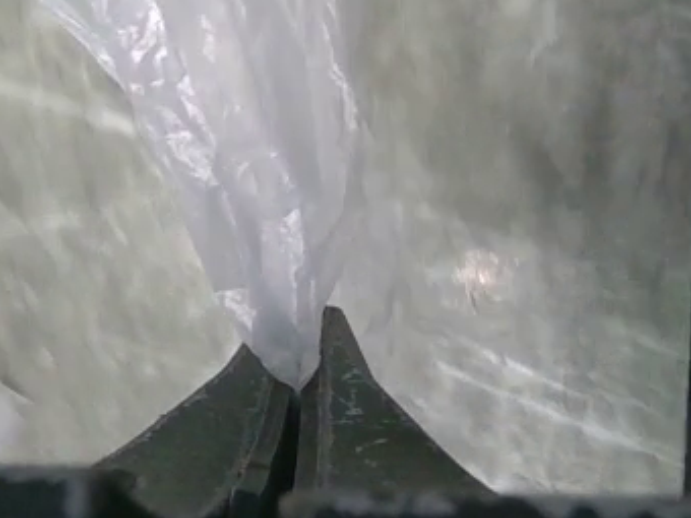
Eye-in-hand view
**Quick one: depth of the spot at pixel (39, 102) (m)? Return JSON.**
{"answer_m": 0.244}

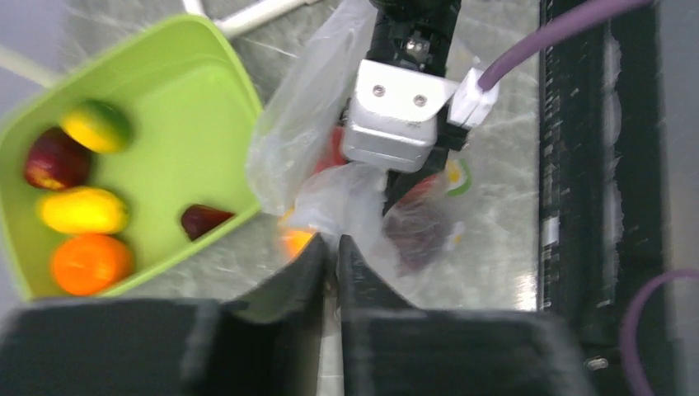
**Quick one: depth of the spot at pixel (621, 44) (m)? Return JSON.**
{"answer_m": 0.403}

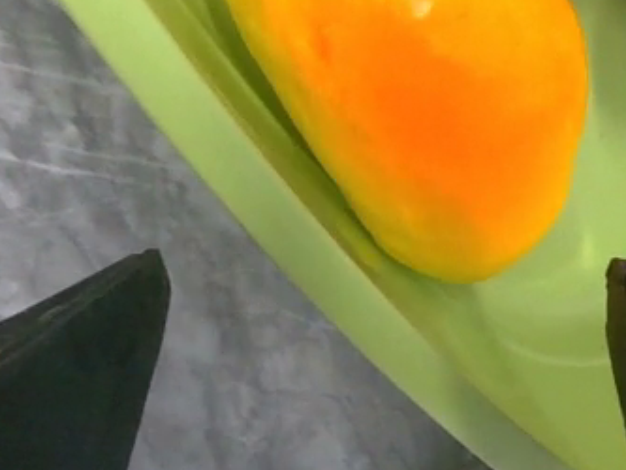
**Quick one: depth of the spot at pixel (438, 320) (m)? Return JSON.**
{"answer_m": 0.174}

